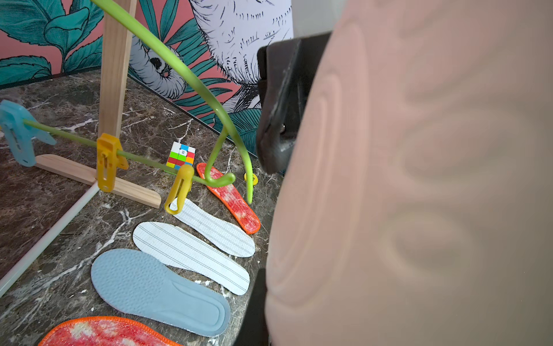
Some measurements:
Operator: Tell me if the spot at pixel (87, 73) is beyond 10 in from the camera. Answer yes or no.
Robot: Yes.
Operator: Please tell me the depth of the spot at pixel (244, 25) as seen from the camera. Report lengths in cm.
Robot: 58 cm.
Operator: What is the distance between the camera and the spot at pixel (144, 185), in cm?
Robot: Estimated at 44 cm.
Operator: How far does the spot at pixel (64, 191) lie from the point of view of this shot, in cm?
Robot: The spot at pixel (64, 191) sits about 36 cm away.
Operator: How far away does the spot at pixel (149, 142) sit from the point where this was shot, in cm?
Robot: Approximately 53 cm.
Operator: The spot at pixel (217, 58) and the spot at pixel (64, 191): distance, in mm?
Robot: My estimate is 521 mm.
